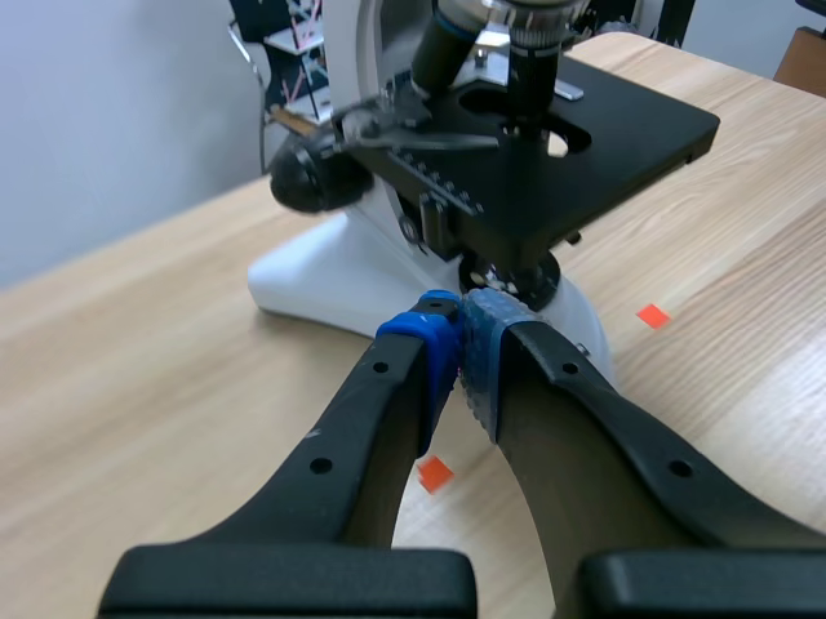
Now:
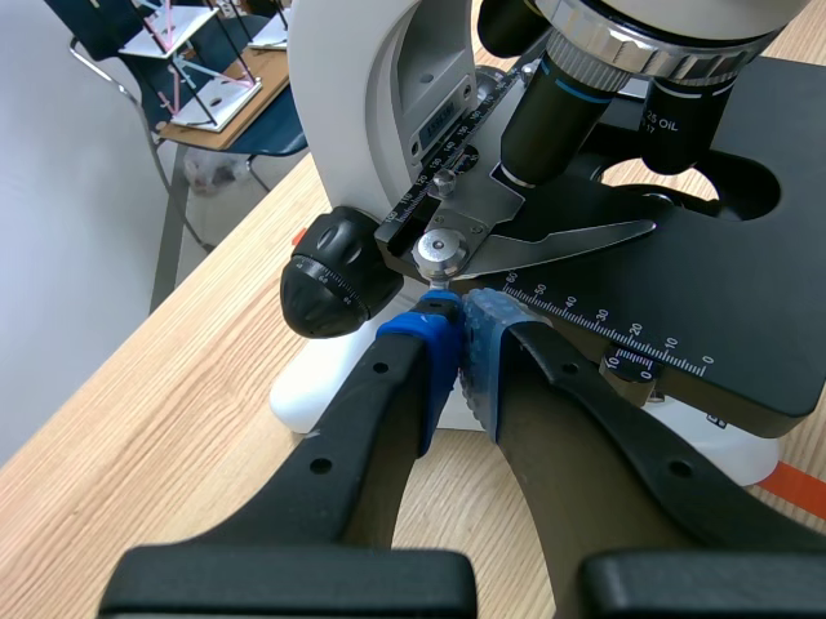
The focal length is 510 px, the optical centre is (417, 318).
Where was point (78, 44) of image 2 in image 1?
[235, 25]
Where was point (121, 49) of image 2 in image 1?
[266, 38]
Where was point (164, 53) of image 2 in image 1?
[297, 50]
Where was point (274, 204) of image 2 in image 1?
hidden
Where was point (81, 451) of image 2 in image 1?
[105, 280]
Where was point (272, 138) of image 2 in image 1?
hidden
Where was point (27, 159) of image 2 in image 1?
[162, 102]
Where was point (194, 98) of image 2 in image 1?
[308, 94]
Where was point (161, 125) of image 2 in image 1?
[275, 108]
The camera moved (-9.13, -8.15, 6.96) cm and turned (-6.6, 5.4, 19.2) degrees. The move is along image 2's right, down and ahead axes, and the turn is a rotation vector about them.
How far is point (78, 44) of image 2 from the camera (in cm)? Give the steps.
Same point in image 1: (235, 25)
Lens distortion: small
Without the rotation = (235, 25) rotated by (6.6, -5.4, -19.2) degrees = (55, 21)
Shift in x = 55 − 78 = -23 px
Pixels from centre = 55 − 417 = -362 px
Depth = (focal length × move right − pixels from centre × move ahead) ÷ shift = (510 × (-9.13) − (-362) × 6.96) ÷ (-23) = (-4656.3 − (-2519.52)) ÷ (-23) = -2136.78 ÷ (-23) = 92.9 cm
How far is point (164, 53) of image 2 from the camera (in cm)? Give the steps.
Same point in image 1: (297, 50)
Lens distortion: small
Without the rotation = (297, 50) rotated by (6.6, -5.4, -19.2) degrees = (134, 30)
Shift in x = 134 − 164 = -30 px
Pixels from centre = 134 − 417 = -283 px
Depth = (focal length × move right − pixels from centre × move ahead) ÷ shift = (510 × (-9.13) − (-283) × 6.96) ÷ (-30) = (-4656.3 − (-1969.68)) ÷ (-30) = -2686.62 ÷ (-30) = 89.6 cm
